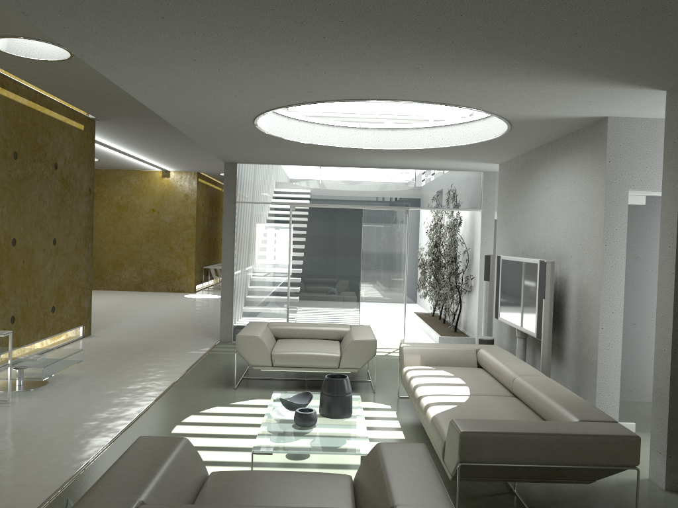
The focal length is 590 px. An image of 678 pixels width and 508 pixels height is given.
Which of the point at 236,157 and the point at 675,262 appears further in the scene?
the point at 236,157

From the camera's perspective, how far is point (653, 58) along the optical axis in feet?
11.0

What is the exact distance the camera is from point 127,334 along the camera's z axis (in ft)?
30.3

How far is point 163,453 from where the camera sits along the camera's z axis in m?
2.76

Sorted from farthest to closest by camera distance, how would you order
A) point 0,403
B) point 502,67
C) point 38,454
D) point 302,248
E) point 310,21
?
point 302,248
point 0,403
point 38,454
point 502,67
point 310,21

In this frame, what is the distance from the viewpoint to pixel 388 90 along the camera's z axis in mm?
4280

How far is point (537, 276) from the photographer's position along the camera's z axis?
5795 millimetres

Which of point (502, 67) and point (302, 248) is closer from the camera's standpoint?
point (502, 67)

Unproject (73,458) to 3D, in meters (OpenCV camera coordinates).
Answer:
(-1.88, 1.45, 4.16)

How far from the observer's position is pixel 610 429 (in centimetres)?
333

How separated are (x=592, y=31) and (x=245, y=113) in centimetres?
310

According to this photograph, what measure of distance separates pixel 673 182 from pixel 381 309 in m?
5.35

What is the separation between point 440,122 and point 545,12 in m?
3.97

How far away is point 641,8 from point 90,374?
6.24 metres

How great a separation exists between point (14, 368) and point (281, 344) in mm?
2719

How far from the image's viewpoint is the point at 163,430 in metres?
4.78

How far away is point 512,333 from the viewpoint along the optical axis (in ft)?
23.7

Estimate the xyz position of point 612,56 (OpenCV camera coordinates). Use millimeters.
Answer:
(1561, -1127, 3349)

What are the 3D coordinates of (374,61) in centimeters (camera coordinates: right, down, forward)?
(22, -118, 359)

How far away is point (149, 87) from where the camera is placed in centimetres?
440

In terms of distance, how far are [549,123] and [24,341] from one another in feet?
20.9

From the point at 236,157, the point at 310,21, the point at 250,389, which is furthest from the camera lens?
the point at 236,157

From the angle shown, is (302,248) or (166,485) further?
(302,248)
